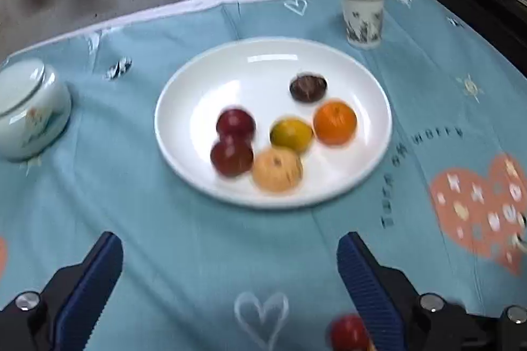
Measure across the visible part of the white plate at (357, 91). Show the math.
Physical span ≈ 24.9 cm
Edge pixels: (153, 123), (393, 123)
Span in the image = 393 − 153 = 240 px
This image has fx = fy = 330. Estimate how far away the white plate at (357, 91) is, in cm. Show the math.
Distance from the camera = focal length × physical span ÷ span in the image = 330 × 24.9 ÷ 240 = 34.2 cm
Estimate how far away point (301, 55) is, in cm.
41.1
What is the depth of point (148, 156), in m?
0.350
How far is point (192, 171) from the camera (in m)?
0.306
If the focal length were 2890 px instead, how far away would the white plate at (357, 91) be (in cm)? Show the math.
Distance from the camera = focal length × physical span ÷ span in the image = 2890 × 24.9 ÷ 240 = 299.8 cm
